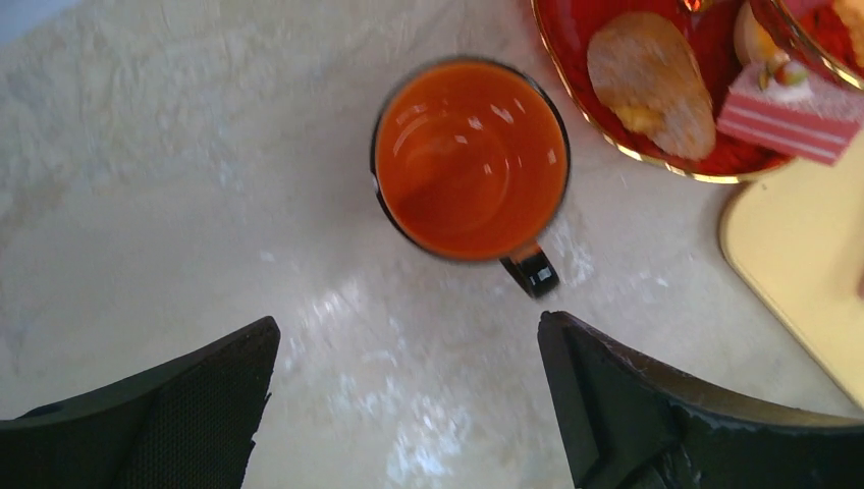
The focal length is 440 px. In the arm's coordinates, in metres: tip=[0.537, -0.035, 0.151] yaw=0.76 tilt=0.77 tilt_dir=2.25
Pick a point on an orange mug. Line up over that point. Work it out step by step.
Orange mug: at (469, 142)
Where the gripper would land: (409, 274)
Error right in the image ≈ 0.035 m
Error up in the image ≈ 0.082 m
Image right, in the arm's axes = (cos(yaw), sin(yaw)) = (cos(0.76), sin(0.76)) = (0.725, 0.689)
Image up, in the arm's axes = (-sin(yaw), cos(yaw)) = (-0.689, 0.725)
Move = error right × image right + error up × image up = 0.035 × (0.725, 0.689) + 0.082 × (-0.689, 0.725) = (-0.031, 0.084) m
Goal = tip + move = (0.537, -0.035) + (-0.031, 0.084) = (0.506, 0.049) m
Length of the move = √((-0.031)² + 0.084²) = 0.090 m
Already lined up (within 0.02 m)? 0.090 ≥ 0.02, so no
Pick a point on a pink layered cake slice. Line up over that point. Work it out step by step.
Pink layered cake slice: at (799, 116)
Where the gripper would land: (409, 274)
Error right in the image ≈ 0.211 m
Error up in the image ≈ 0.092 m
Image right, in the arm's axes = (cos(yaw), sin(yaw)) = (cos(0.76), sin(0.76)) = (0.725, 0.689)
Image up, in the arm's axes = (-sin(yaw), cos(yaw)) = (-0.689, 0.725)
Move = error right × image right + error up × image up = 0.211 × (0.725, 0.689) + 0.092 × (-0.689, 0.725) = (0.090, 0.212) m
Goal = tip + move = (0.537, -0.035) + (0.090, 0.212) = (0.627, 0.177) m
Length of the move = √(0.090² + 0.212²) = 0.230 m
Already lined up (within 0.02 m)? 0.230 ≥ 0.02, so no
